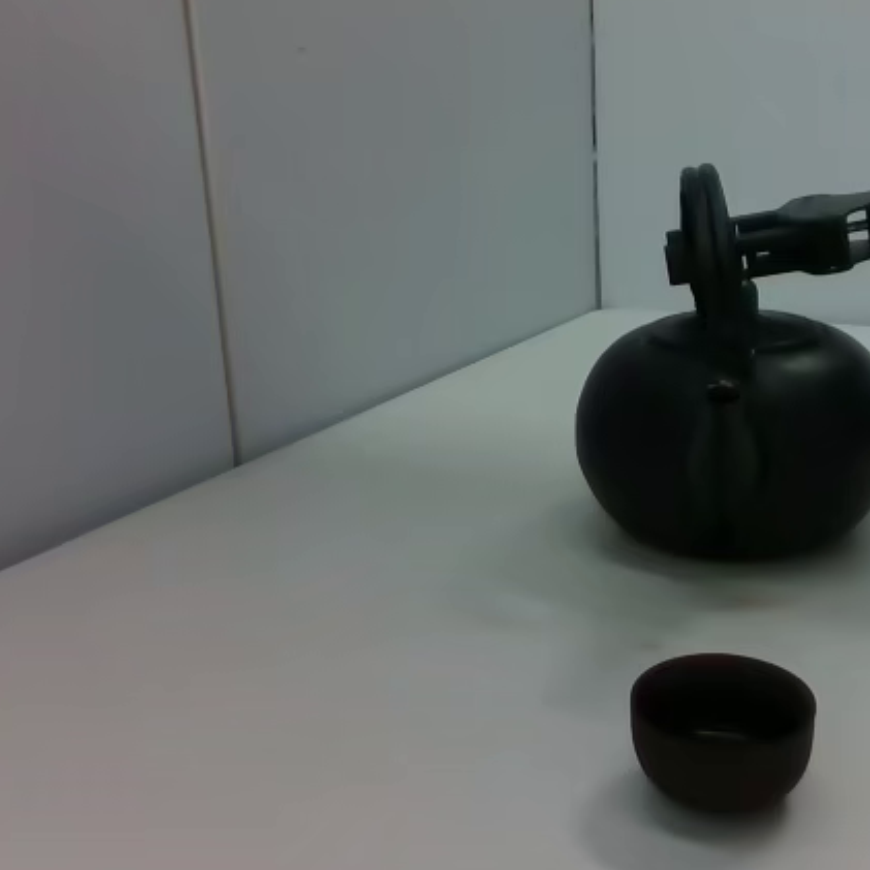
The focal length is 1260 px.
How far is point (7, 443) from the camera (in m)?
0.54
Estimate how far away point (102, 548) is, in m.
0.56
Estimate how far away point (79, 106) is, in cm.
55.2
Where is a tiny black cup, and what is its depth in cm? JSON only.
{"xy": [722, 722], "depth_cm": 37.7}
